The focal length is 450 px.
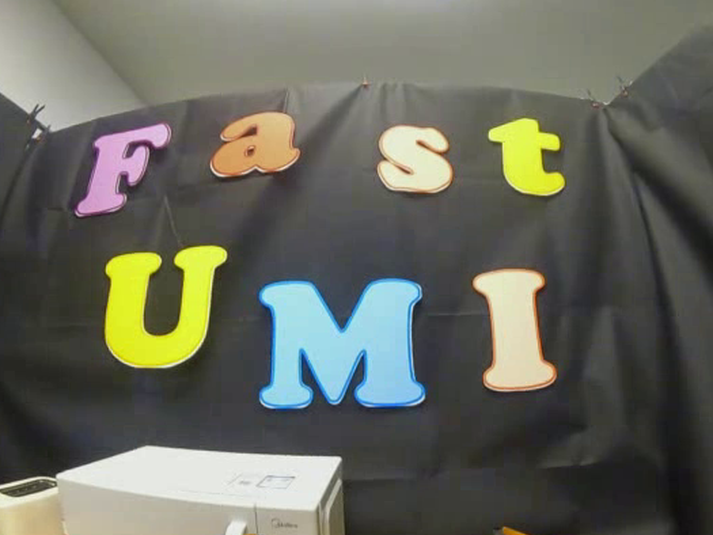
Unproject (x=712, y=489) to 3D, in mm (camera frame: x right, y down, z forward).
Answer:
(682, 426, 510)

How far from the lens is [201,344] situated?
0.894 m

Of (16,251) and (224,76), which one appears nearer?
(16,251)

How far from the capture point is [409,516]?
0.737 metres

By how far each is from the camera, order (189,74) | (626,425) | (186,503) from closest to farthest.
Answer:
(186,503), (626,425), (189,74)

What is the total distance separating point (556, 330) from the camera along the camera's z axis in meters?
0.862

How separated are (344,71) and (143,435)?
2442 millimetres

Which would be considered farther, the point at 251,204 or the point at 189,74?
the point at 189,74

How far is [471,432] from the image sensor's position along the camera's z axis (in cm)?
79.7

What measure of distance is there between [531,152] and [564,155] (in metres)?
0.092

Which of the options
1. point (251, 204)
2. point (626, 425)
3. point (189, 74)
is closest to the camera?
point (626, 425)

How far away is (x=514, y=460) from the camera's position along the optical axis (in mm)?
761

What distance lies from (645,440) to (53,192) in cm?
175.0

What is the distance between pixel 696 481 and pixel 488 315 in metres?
0.606

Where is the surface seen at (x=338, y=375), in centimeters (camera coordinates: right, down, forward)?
(-3.7, 24.9, 86.3)

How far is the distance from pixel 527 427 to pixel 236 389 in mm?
622

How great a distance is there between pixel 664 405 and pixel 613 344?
0.640ft

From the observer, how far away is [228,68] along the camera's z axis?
92.59 inches

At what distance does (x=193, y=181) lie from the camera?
1.061 m

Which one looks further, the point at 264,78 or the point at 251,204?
the point at 264,78

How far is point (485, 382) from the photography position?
83.5 cm

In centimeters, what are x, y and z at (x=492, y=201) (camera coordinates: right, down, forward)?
(31.7, -18.8, 99.7)

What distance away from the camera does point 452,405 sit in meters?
0.824
